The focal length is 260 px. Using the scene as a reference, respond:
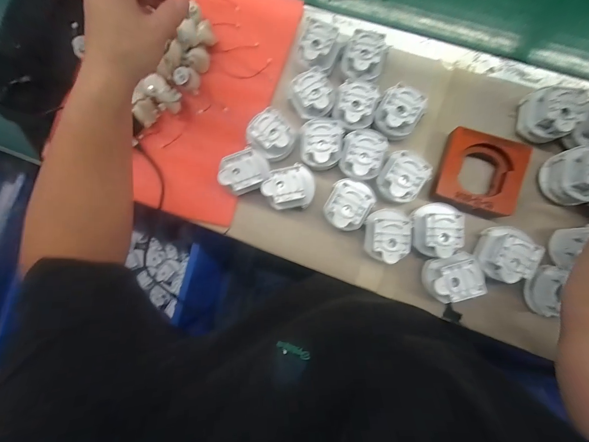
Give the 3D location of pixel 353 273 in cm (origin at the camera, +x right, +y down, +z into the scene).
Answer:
(8.7, 7.6, 38.3)

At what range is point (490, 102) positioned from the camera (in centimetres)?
37.2

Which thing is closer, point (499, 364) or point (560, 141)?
point (499, 364)

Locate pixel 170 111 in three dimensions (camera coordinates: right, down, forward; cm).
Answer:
(-19.0, -16.7, 39.9)

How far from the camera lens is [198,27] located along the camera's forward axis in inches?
14.91

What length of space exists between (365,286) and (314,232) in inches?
4.23

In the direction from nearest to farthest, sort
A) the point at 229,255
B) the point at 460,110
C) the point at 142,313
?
the point at 142,313 < the point at 460,110 < the point at 229,255

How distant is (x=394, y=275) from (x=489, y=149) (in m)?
0.210

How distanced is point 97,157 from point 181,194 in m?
0.144

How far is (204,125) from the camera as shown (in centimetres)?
40.7

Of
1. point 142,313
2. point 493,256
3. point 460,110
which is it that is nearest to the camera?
point 142,313

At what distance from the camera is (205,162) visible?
0.404 m

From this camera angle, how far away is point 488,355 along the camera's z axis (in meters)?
0.290

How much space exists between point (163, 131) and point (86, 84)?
0.164 m

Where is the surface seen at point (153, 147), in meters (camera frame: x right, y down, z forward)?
(-0.217, -0.113, 0.399)

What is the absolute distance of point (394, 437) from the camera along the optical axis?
17.7 cm

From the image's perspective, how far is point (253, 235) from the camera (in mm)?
391

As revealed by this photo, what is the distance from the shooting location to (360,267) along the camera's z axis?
38.1 centimetres

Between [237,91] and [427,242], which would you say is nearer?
[427,242]

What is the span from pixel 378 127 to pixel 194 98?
0.929 feet

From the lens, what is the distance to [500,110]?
0.371m

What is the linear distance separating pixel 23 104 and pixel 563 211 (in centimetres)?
81.0
